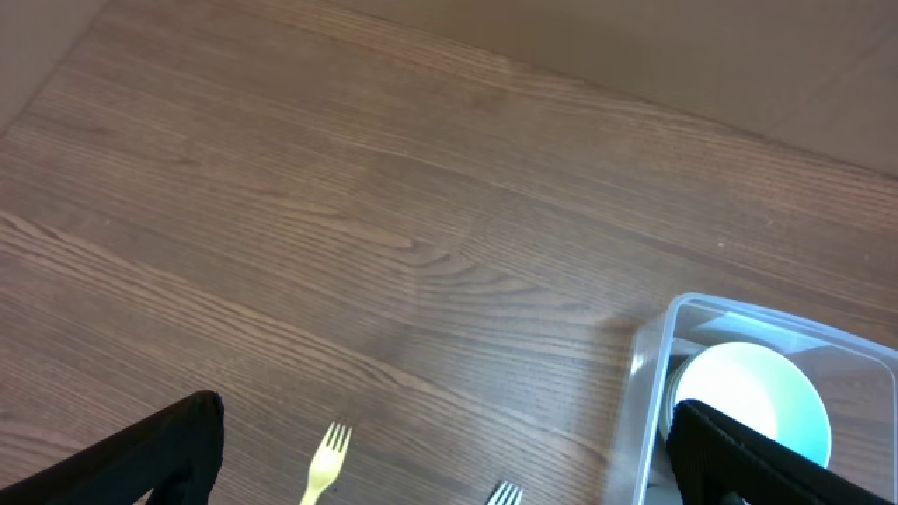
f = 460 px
What's the move from fingertips to the fork at pixel (x=329, y=458), per gripper axis?
Answer: left: 10.7 centimeters, down: 26.3 centimeters, forward: 20.7 centimeters
What distance along the pointing axis separates the jaws from the container at pixel (x=849, y=366)?
Answer: 21.8 centimeters
The container at pixel (x=849, y=366), left of the hand or right of it?
Answer: right
